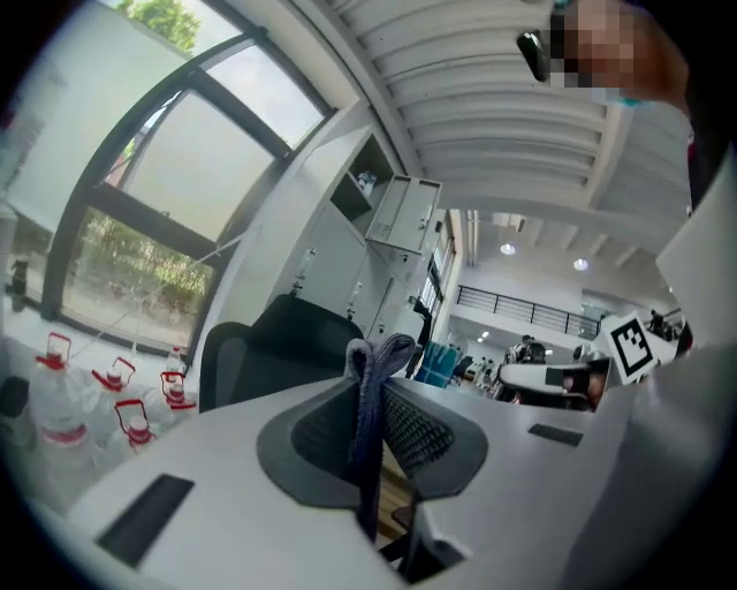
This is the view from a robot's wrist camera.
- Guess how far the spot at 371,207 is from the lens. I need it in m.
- About 0.83 metres.
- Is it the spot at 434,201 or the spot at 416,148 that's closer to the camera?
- The spot at 434,201.
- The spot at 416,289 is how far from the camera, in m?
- About 1.43 metres.
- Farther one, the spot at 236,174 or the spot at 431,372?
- The spot at 431,372.
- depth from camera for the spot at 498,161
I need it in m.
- About 1.32 metres.
